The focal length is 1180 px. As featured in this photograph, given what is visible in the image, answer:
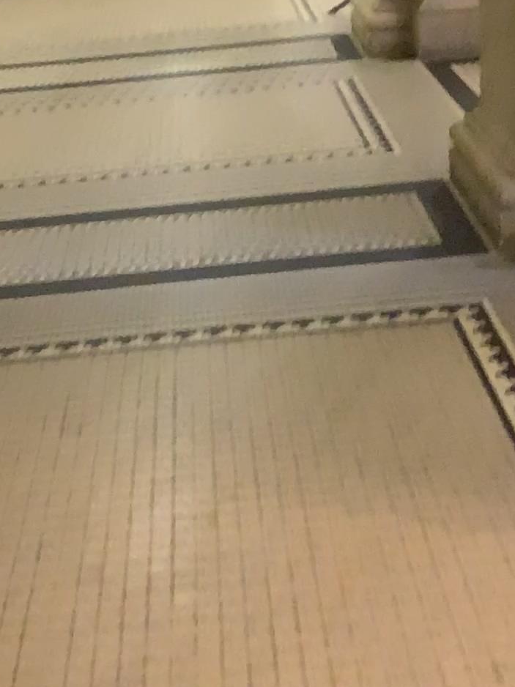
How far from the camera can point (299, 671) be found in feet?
6.61

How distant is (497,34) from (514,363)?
4.32ft

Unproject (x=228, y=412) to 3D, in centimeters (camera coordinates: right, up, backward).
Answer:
(-7, -16, -278)

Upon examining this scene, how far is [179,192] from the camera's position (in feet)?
13.7

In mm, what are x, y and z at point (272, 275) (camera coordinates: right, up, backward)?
(44, 199, -3450)

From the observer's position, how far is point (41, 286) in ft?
11.5

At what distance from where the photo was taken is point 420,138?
4.60 meters

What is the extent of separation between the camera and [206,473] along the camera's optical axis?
256 cm

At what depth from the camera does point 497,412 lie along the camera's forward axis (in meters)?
2.68

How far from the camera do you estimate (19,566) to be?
7.59ft

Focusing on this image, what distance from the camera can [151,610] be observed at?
2.17 meters

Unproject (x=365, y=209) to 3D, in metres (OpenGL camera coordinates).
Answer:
(0.36, 0.45, -3.93)

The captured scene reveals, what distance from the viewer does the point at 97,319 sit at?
326cm
